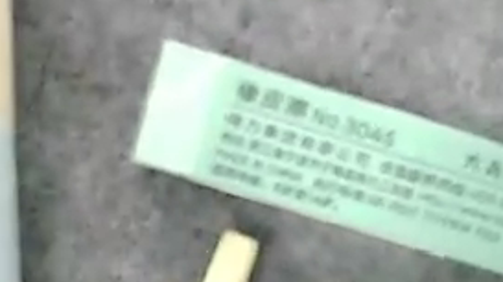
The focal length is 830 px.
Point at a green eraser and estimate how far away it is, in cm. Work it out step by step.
Pixel: (238, 128)
Edge pixels: (352, 229), (389, 107)
Size in the image = sqrt((389 - 352)^2 + (229 - 107)^2) = 127 px
True size: about 1.6 cm
Depth = focal length * true size / size in the image = 830 * 1.6 / 127 = 10.5 cm
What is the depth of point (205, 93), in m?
0.105
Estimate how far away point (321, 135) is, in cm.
10.4
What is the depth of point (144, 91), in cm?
11.8
